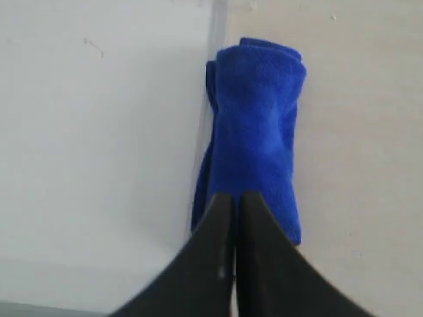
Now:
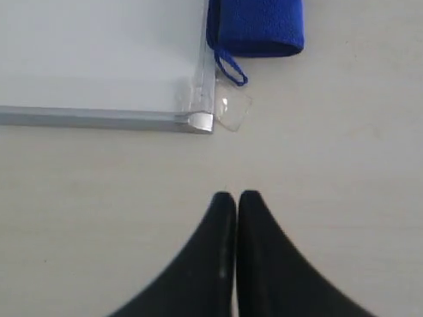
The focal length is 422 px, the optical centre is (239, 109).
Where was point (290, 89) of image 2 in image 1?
hidden
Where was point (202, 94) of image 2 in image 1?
hidden
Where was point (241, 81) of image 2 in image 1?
hidden
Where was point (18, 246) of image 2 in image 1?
out of view
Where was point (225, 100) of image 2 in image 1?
hidden
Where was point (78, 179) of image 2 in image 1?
out of view
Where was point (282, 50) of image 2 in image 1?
hidden
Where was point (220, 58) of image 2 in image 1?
hidden
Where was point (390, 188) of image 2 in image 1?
out of view
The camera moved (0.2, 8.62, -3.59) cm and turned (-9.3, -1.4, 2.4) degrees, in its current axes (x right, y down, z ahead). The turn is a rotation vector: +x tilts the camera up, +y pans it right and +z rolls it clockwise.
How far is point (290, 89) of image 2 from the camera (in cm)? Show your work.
Match in image 1: hidden, so can't triangulate
Depth ≈ 34.5 cm
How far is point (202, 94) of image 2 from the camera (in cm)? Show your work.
Match in image 1: hidden, so can't triangulate
Depth ≈ 34.6 cm
